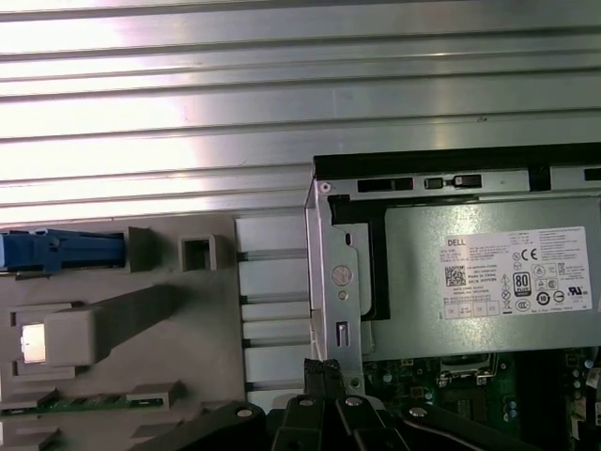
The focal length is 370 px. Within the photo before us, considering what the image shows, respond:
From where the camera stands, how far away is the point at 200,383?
333 millimetres

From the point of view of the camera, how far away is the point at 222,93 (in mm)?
347

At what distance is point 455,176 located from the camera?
0.178 metres

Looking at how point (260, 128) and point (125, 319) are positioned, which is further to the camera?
point (260, 128)

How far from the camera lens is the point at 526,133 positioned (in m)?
0.349

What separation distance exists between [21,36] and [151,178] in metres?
0.184

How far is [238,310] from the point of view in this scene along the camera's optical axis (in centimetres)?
33.6

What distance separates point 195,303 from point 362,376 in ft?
0.679

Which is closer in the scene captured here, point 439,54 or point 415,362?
point 415,362

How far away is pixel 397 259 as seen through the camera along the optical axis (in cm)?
18.6

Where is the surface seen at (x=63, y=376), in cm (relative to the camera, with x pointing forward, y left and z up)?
(31.9, 20.6, -12.8)

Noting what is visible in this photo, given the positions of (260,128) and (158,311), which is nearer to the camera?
(158,311)

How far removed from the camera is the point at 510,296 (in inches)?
7.33

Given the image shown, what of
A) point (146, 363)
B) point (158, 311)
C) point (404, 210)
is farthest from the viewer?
point (146, 363)

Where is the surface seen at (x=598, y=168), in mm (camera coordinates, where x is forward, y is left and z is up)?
(179, -146, 30)

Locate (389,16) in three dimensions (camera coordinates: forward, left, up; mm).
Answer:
(350, -84, 203)

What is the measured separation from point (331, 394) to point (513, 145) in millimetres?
321

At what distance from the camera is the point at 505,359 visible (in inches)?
12.74

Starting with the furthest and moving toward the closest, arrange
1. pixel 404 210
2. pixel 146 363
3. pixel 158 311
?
1. pixel 146 363
2. pixel 158 311
3. pixel 404 210

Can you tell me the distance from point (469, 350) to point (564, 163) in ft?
0.340

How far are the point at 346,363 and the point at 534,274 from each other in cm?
10.7

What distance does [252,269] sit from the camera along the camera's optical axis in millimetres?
342

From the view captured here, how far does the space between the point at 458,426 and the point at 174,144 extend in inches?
12.68
